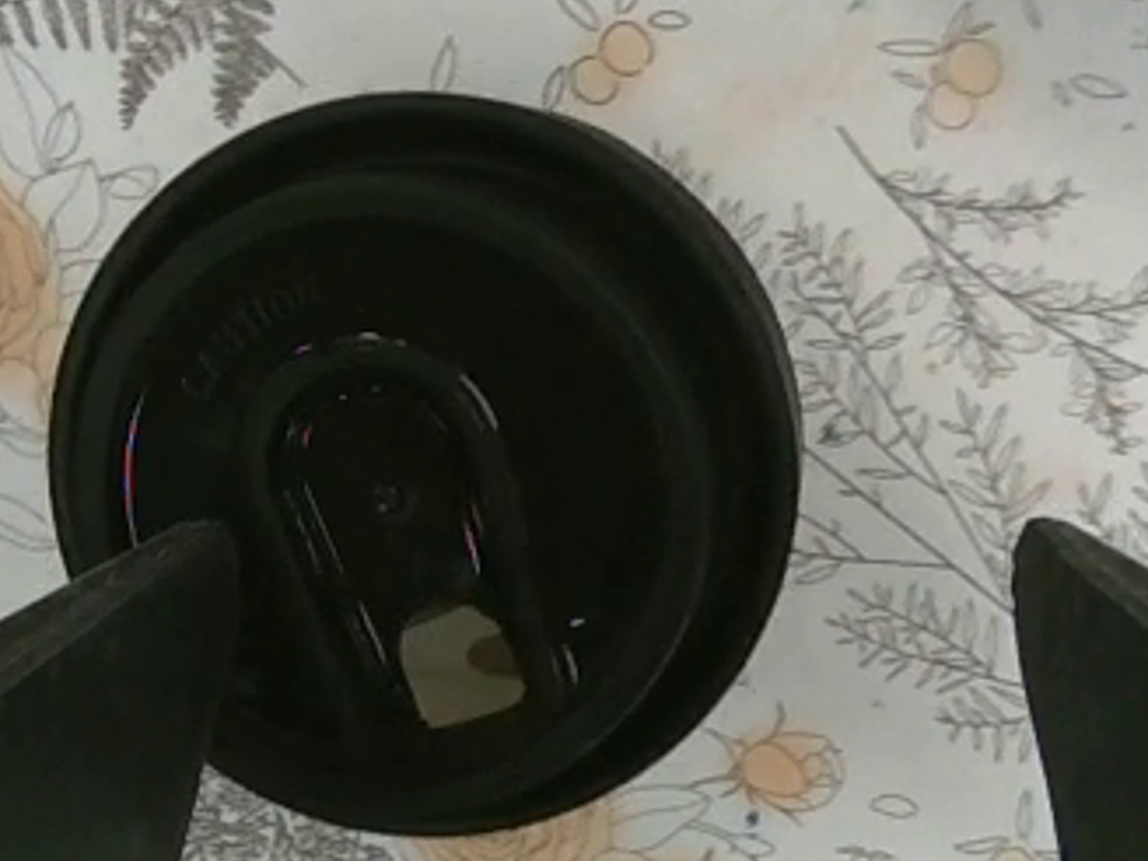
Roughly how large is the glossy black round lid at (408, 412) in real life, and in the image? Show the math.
Physical size ≈ 8.5 cm
Edge pixels: (219, 154), (659, 755)
Size in pixels = √((659 − 219)² + (755 − 154)²) = 745 px
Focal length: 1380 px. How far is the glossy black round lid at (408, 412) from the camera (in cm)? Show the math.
Depth = focal length × physical size ÷ size in pixels = 1380 × 8.5 ÷ 745 = 15.7 cm
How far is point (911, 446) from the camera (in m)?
0.251
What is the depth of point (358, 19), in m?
0.249
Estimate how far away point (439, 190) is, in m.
0.145
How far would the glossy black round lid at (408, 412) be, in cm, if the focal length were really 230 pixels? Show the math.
Depth = focal length × physical size ÷ size in pixels = 230 × 8.5 ÷ 745 = 2.6 cm
